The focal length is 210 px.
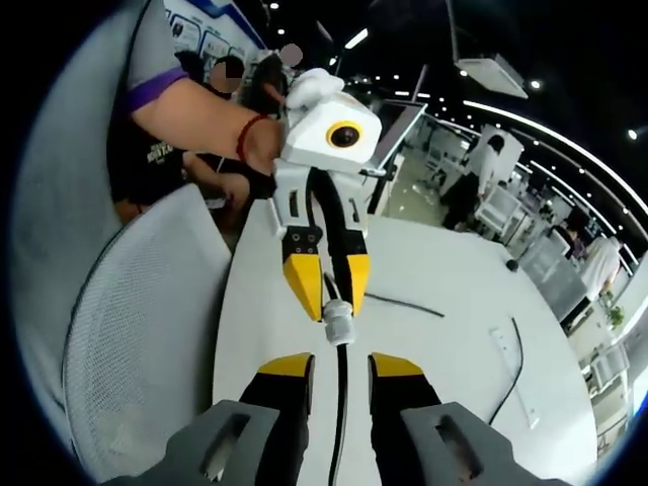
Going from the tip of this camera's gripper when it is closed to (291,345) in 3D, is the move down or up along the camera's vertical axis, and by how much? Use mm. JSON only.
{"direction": "down", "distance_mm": 75}

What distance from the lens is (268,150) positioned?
192 millimetres

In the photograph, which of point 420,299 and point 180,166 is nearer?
point 420,299

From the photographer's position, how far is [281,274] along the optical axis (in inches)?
15.46

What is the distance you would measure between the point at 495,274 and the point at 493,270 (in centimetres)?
2.0

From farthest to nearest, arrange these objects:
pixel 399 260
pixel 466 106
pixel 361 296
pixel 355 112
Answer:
pixel 466 106
pixel 399 260
pixel 361 296
pixel 355 112

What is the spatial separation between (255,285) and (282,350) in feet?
0.43

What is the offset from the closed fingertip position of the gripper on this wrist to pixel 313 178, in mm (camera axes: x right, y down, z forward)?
(-22, -129, 64)

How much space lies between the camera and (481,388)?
0.912 ft

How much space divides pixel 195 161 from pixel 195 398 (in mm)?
984

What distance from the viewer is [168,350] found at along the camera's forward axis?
19.2cm

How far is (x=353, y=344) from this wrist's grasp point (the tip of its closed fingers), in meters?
0.21

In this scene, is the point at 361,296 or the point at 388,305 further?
the point at 388,305

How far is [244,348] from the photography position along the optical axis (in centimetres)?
26.5

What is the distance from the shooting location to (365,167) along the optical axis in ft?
1.81

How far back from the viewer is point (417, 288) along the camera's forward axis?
45.9cm

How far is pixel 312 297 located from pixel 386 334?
25.5cm

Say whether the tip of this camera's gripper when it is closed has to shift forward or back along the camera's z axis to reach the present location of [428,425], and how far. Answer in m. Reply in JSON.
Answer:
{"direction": "back", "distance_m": 0.080}

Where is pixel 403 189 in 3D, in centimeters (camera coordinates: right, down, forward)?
(121.8, -106.8, 347.0)

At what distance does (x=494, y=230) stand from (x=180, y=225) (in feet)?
9.69

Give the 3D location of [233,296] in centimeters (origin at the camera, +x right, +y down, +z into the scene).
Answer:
(-16.5, 7.4, 32.6)

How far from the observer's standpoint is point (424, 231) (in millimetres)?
695

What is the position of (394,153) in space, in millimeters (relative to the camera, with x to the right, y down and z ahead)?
(212, -339, 666)

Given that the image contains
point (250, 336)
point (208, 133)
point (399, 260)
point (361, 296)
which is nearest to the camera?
point (361, 296)

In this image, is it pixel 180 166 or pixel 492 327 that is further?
pixel 180 166

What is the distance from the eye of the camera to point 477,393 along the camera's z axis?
26.9cm

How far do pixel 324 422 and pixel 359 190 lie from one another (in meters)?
0.28
